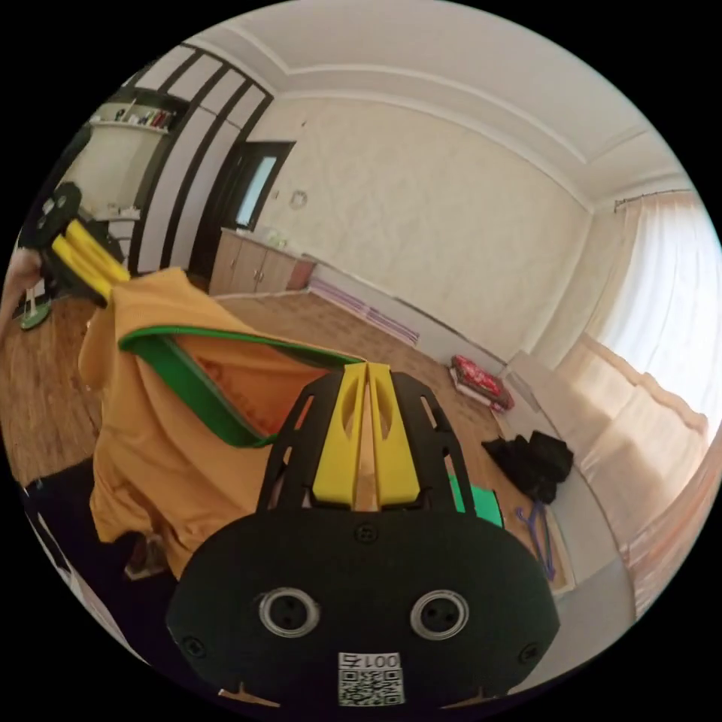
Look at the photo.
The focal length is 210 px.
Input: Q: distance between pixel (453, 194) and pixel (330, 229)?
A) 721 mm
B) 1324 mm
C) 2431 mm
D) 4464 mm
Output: B) 1324 mm
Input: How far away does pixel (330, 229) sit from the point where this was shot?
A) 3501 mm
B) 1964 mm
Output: B) 1964 mm
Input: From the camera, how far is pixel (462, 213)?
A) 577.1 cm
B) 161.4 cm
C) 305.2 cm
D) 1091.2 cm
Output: B) 161.4 cm
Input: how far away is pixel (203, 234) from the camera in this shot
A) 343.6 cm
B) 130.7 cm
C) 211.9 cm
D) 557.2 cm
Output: C) 211.9 cm
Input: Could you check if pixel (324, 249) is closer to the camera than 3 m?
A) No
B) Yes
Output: B) Yes
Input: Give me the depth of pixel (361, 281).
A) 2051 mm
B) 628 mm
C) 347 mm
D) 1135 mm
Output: A) 2051 mm
